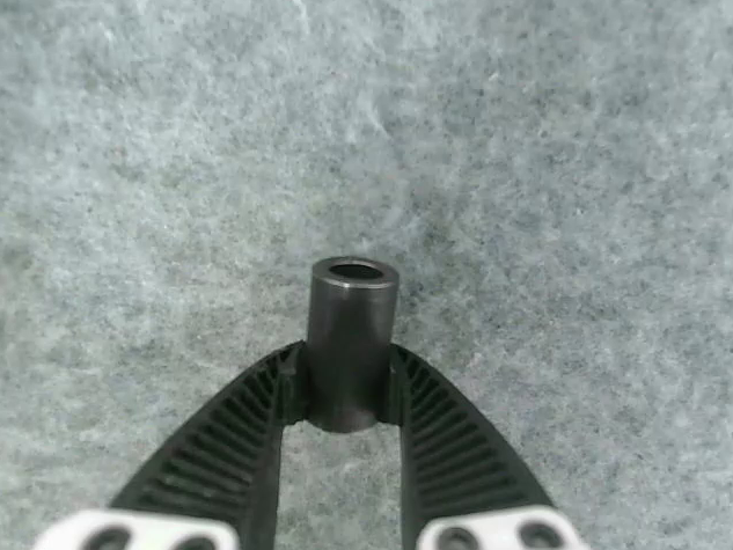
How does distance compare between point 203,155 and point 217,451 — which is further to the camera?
point 203,155

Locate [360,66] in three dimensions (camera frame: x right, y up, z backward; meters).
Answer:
(-0.001, 0.053, -0.132)

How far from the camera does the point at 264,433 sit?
0.324 feet

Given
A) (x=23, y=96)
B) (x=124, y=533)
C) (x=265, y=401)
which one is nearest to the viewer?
(x=124, y=533)

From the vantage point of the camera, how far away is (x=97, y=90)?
0.431 ft

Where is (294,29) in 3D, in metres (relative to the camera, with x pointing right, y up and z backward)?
(-0.018, 0.061, -0.131)

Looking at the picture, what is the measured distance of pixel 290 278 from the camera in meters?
0.139

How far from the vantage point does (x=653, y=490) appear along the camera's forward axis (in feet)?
0.494

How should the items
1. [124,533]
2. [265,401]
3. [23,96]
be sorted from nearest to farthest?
[124,533] → [265,401] → [23,96]

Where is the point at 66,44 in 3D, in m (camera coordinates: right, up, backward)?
(-0.073, 0.057, -0.130)

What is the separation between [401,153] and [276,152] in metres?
0.032

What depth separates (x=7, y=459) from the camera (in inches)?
5.56

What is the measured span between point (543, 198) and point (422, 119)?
0.038 metres

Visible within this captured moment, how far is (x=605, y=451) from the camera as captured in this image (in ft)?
0.487

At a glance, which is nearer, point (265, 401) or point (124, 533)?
point (124, 533)

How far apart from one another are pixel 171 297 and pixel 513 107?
0.334 feet

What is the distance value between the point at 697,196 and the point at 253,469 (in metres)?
0.132

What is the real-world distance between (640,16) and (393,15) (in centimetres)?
6.4

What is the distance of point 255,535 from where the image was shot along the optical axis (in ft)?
0.268

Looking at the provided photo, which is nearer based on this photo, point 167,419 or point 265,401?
point 265,401

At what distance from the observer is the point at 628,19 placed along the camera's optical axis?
0.132 m

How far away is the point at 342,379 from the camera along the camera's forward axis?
11.5 cm

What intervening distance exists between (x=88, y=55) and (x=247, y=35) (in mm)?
39
